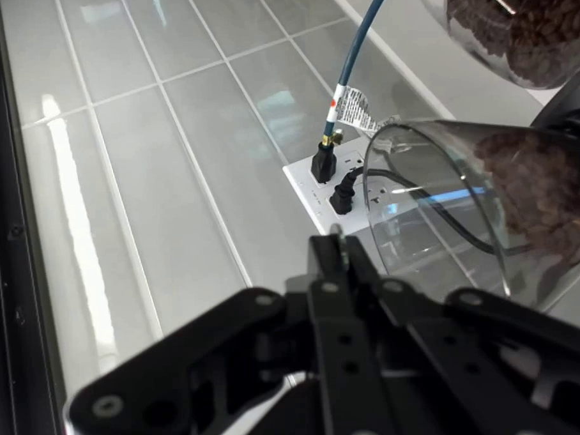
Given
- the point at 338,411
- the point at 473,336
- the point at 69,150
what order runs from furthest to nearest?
the point at 69,150
the point at 473,336
the point at 338,411

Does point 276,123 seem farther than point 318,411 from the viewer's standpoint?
Yes

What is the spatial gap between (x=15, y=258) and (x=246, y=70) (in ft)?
1.28

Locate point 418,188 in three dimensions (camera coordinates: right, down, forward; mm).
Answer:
(73, -17, 278)

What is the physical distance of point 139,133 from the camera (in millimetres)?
601

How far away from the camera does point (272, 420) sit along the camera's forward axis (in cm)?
8.4

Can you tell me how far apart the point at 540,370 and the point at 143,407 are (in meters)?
0.09

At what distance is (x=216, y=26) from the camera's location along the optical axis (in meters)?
0.72

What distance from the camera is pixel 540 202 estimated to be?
22.1cm

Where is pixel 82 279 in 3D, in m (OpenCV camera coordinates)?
(-0.223, 0.066, 0.484)

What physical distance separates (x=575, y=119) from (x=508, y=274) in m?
0.13

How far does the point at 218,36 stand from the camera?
71.0cm

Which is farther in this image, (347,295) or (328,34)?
(328,34)

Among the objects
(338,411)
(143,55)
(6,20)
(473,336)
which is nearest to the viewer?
(338,411)

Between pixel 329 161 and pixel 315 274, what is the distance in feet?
1.26

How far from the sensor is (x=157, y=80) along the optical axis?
2.158 feet

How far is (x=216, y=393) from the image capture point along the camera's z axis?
0.10m

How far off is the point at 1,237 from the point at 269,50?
17.29 inches

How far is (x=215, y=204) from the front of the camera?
538 mm

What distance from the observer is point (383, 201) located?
299mm

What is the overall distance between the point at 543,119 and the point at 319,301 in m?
0.25

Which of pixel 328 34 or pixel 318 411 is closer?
pixel 318 411

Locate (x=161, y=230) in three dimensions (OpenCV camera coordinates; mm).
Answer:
(-146, 14, 518)
